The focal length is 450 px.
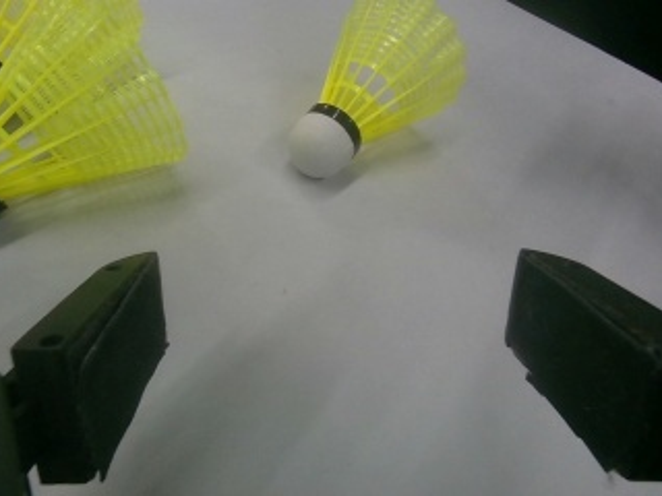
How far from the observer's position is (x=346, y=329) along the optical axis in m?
0.15

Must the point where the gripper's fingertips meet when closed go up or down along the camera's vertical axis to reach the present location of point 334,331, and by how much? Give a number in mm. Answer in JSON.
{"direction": "down", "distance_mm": 21}

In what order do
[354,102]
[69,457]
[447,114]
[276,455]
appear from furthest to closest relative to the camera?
[447,114] → [354,102] → [276,455] → [69,457]

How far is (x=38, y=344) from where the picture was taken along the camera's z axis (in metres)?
0.06

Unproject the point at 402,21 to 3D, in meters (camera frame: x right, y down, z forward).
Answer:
(0.029, -0.093, 0.186)

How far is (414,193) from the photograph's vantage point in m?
0.20

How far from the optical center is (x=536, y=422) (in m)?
0.15

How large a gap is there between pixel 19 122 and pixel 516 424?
176mm

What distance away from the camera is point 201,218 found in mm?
159

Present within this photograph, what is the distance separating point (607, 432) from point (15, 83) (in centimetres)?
15.7

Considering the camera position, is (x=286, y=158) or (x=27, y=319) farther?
(x=286, y=158)

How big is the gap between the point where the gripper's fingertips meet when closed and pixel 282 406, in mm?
43

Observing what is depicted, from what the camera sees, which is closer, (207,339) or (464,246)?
(207,339)

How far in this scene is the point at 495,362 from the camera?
15.9 centimetres

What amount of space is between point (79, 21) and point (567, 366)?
14.6cm

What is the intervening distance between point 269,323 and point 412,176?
106 mm

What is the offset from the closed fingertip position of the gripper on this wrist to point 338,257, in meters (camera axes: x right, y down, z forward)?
(0.002, -0.003, 0.054)

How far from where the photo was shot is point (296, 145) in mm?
177

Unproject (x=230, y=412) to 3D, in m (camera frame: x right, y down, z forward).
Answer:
(-0.028, 0.045, 0.121)

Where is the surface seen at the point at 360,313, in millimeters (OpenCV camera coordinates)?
(10, 22, 155)

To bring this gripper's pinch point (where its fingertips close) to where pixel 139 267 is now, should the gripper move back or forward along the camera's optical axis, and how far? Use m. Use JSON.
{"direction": "back", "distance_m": 0.031}

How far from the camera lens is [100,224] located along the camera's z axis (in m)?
0.14

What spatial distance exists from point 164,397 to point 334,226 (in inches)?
3.52

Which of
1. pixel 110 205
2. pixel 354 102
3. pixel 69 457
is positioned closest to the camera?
pixel 69 457

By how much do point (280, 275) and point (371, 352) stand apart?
4.0 cm

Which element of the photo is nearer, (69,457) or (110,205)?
(69,457)

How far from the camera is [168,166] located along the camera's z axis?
0.17 m
